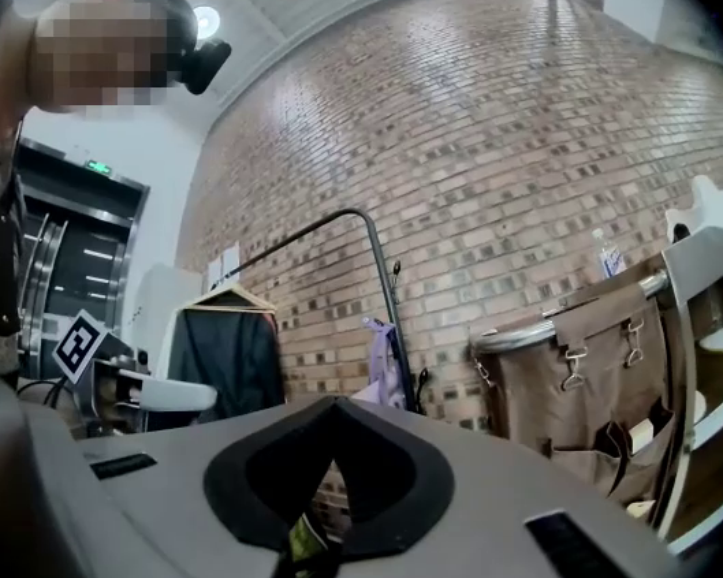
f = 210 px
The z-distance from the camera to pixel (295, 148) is 1.28 metres.
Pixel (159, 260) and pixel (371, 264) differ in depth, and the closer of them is pixel (371, 264).
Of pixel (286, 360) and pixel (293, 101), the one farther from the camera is pixel (293, 101).
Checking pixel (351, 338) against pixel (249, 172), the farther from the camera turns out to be pixel (249, 172).
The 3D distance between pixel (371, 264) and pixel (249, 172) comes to 1.50 metres.
